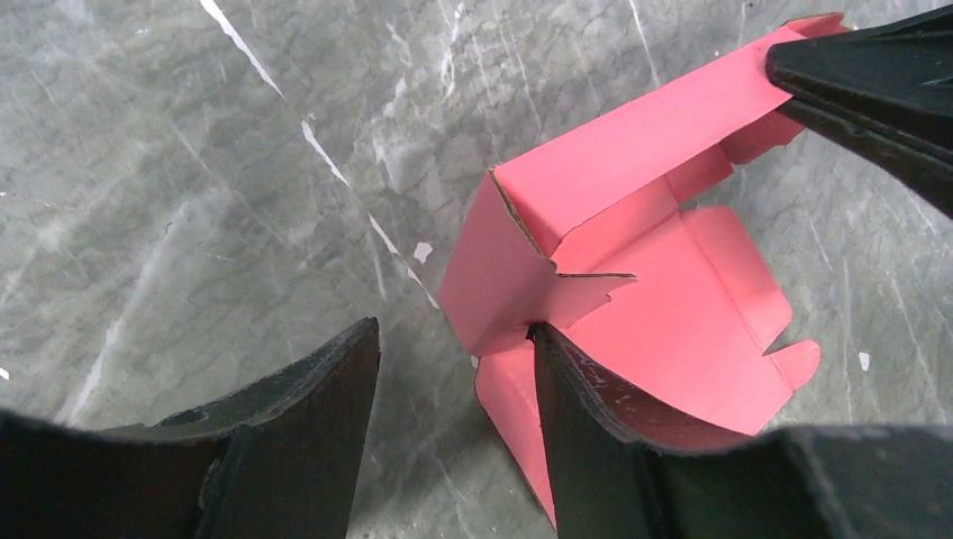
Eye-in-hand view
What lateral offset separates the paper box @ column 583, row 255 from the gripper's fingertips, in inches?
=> I need to move sideways to line up with the paper box @ column 583, row 255, and the move is 2.0 inches right.
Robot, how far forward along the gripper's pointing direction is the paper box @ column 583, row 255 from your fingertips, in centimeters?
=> Ignoring sideways offset, the paper box @ column 583, row 255 is ahead of the fingertips along the gripper's axis by 5.5 centimeters.
